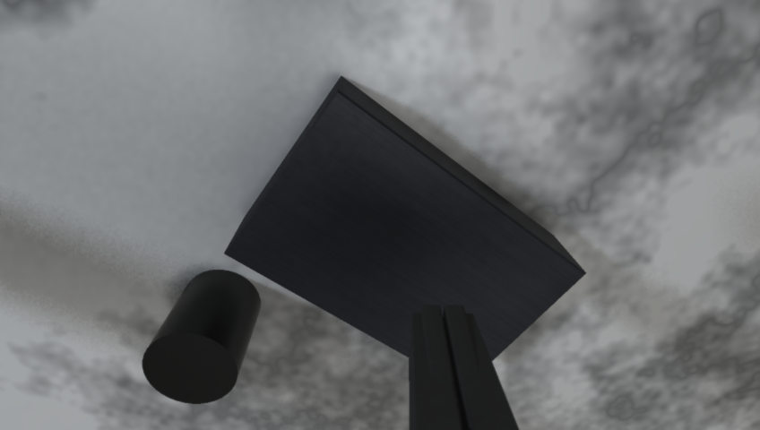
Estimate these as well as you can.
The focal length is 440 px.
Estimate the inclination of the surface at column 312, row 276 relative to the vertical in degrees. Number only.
90
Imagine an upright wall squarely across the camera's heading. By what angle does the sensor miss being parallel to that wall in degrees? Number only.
65
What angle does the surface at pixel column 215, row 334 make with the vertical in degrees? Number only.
0
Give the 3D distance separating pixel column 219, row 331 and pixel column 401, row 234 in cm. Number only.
8
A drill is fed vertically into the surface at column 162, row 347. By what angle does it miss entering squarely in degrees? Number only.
0
